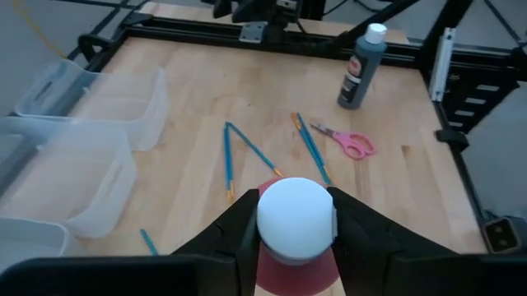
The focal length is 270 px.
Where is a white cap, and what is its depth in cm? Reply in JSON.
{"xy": [375, 32], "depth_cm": 43.3}
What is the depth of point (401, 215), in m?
0.411
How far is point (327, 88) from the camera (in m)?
0.584
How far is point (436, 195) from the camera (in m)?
0.435
